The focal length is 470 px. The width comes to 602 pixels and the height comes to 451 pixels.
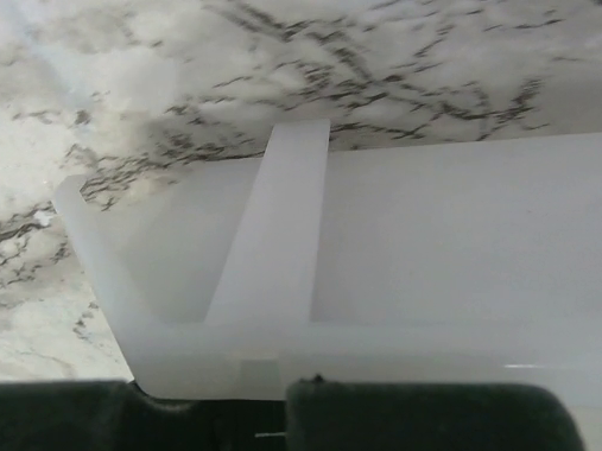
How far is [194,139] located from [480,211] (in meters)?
0.076

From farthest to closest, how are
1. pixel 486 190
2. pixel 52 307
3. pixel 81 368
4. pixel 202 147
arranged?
1. pixel 81 368
2. pixel 52 307
3. pixel 202 147
4. pixel 486 190

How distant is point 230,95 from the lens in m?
0.118

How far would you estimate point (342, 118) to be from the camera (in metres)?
0.120

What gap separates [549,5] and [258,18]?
6.2 cm

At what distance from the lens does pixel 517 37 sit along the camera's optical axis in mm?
104

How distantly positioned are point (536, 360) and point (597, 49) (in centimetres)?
7.9

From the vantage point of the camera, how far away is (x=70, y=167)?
0.136m

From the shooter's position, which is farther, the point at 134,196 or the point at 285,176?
the point at 134,196

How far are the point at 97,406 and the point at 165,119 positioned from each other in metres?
0.098

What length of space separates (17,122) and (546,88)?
0.138 m

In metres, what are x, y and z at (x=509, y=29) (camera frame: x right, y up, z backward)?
(0.046, 0.043, -0.103)

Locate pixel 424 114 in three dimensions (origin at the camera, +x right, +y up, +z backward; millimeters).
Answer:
(31, 28, -117)

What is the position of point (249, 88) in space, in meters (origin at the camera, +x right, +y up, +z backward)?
(-0.013, 0.034, -0.116)

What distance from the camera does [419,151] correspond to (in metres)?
0.120

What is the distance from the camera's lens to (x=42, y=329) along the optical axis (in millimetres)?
193

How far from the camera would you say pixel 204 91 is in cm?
11.8

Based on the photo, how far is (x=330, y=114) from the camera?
119mm

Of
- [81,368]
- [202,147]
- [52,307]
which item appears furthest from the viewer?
[81,368]

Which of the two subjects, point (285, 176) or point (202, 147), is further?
point (202, 147)

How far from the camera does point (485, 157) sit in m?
0.112

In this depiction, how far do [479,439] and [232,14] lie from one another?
0.329 ft

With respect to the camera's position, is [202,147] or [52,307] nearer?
[202,147]
